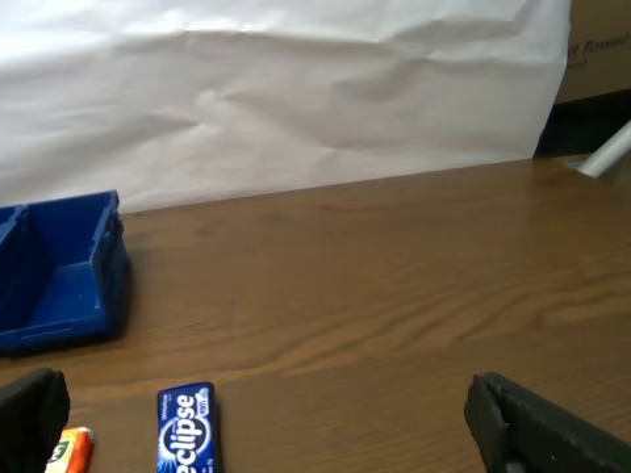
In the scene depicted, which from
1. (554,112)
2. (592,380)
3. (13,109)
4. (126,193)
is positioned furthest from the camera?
(554,112)

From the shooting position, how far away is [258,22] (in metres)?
0.506

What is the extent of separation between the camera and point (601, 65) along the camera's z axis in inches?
28.97

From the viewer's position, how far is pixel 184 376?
324 millimetres

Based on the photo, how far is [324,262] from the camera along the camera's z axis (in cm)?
46.4

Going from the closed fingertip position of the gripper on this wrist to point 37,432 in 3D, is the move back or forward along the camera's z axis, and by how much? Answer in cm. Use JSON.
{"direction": "back", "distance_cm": 1.9}

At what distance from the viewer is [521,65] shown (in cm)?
63.0

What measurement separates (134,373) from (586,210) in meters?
0.540

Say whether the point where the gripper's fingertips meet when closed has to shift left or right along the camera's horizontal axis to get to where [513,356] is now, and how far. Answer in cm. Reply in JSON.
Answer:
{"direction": "right", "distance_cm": 15.9}

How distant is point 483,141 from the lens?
2.234 feet

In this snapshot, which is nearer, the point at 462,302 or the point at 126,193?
the point at 462,302

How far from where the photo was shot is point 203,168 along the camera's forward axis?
0.580 meters

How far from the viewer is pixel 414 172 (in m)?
0.679

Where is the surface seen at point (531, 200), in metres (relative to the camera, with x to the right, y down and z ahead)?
(0.277, -0.046, 0.586)

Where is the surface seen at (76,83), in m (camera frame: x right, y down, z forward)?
(-0.282, -0.181, 0.481)

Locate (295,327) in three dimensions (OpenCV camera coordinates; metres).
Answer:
(-0.018, 0.079, 0.373)

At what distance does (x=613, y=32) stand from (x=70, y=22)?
0.766 meters

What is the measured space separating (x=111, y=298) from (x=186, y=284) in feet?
0.290

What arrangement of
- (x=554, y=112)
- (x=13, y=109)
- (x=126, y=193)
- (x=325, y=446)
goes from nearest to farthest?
(x=325, y=446) < (x=13, y=109) < (x=126, y=193) < (x=554, y=112)

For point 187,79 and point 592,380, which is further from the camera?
point 187,79

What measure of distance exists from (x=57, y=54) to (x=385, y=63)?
0.402m

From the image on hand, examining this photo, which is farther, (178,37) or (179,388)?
(178,37)

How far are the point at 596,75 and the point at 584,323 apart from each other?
0.551 m

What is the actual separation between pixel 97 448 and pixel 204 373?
0.088 metres

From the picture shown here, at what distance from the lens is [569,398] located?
30.7cm

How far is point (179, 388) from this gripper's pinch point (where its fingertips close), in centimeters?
21.7

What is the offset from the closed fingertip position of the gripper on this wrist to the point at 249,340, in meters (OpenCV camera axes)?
(-0.046, 0.057, 0.259)
